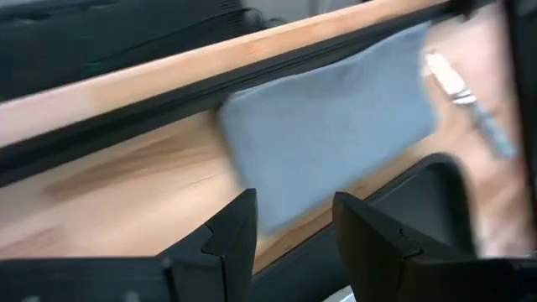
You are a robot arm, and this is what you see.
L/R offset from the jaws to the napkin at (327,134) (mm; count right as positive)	40
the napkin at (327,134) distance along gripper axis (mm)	138
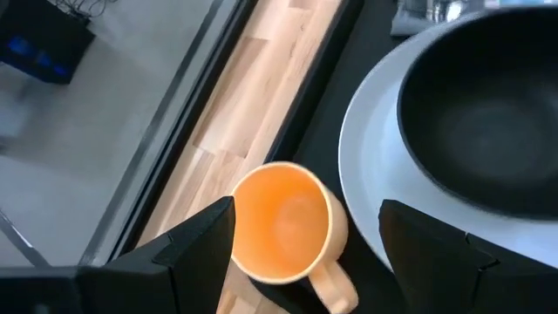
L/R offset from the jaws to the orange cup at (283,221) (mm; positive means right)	-8
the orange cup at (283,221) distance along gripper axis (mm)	145
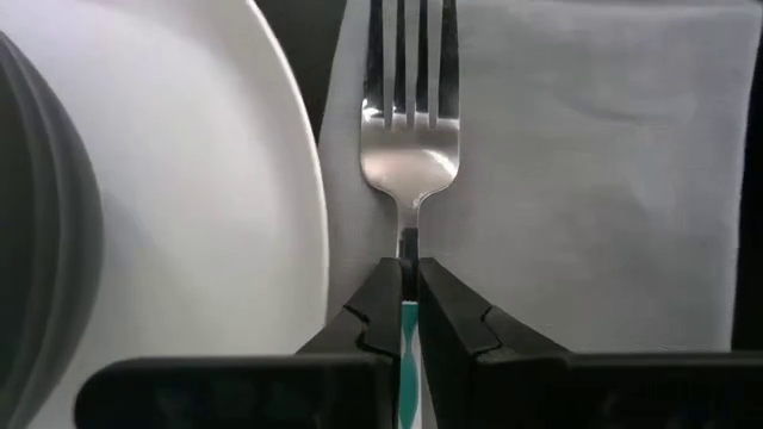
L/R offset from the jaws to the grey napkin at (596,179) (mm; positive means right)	54
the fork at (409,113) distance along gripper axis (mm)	23
